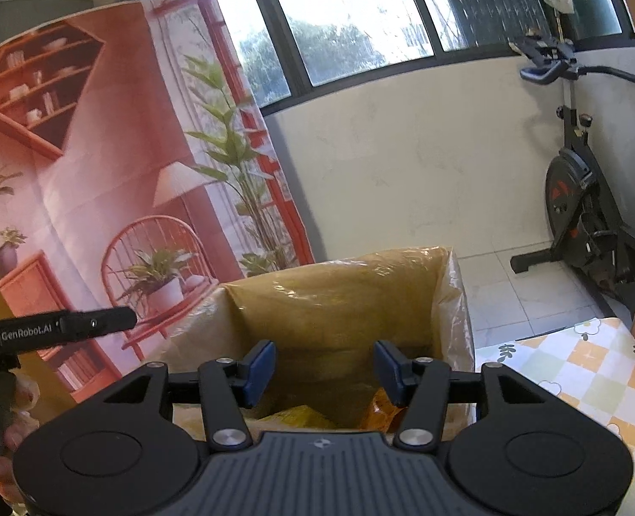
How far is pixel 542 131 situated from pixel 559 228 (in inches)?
19.78

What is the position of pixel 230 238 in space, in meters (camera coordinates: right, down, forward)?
(-0.351, -0.079, 1.244)

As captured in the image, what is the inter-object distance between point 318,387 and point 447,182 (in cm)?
134.9

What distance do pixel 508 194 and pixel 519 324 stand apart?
0.695 meters

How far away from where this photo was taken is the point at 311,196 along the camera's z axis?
164.6 centimetres

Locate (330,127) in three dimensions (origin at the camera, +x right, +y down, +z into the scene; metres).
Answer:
(0.064, -0.639, 1.465)

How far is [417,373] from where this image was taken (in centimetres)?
9.1

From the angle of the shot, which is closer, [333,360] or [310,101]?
[333,360]

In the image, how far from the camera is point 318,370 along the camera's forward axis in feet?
1.266

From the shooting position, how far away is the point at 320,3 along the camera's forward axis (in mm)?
1286

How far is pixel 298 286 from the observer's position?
36.8cm

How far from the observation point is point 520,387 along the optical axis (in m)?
0.069

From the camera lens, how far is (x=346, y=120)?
4.702ft

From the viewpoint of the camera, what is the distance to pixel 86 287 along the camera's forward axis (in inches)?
33.08

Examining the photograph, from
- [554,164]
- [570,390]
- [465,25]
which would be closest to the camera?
[570,390]

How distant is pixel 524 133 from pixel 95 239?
1.856 meters

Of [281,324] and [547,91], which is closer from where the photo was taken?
[281,324]

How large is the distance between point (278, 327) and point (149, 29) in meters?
1.284

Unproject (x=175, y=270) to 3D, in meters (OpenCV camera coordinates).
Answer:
(-0.520, 0.042, 1.078)

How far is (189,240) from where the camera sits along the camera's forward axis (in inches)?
43.97

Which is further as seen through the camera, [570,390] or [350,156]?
[350,156]

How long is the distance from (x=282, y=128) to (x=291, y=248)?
625mm

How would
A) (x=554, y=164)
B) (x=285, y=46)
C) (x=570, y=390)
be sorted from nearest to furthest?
(x=570, y=390) → (x=554, y=164) → (x=285, y=46)
